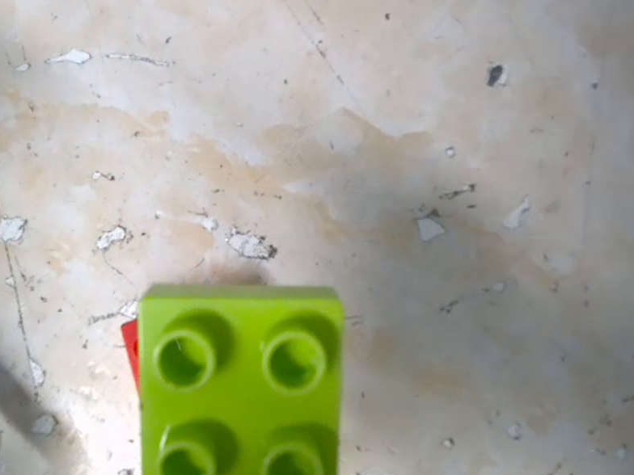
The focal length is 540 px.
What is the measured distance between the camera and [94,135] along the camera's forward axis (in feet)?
0.53

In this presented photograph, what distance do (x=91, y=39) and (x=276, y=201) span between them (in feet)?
0.25

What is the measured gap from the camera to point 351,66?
0.17m

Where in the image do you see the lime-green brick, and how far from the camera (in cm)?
(243,419), 8.1 cm

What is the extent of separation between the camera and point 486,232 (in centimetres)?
16.7

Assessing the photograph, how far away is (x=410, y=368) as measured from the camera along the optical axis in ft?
0.54

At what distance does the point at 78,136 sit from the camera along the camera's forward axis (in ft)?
0.53

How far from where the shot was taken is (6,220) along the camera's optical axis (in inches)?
6.23

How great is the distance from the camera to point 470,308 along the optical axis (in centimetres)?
16.5

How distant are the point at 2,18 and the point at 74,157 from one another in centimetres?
5.0

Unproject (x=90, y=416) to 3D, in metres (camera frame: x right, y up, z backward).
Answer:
(-0.070, -0.052, -0.156)

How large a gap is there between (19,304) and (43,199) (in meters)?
0.03

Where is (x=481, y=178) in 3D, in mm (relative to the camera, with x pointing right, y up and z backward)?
(45, 15, -168)

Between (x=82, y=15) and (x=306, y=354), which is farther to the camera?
(x=82, y=15)

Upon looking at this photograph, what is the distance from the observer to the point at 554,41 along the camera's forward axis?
17.1 centimetres

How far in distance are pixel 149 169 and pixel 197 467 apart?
102 mm
